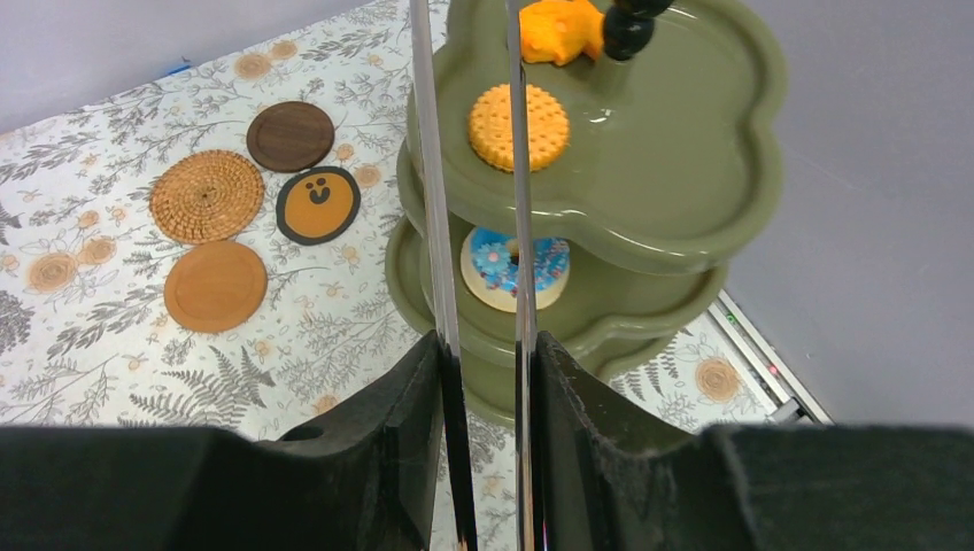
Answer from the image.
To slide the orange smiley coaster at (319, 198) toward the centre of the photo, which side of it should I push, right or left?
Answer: left
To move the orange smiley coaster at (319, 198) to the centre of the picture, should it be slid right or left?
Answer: right
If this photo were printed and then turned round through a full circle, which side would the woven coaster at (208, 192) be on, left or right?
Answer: left
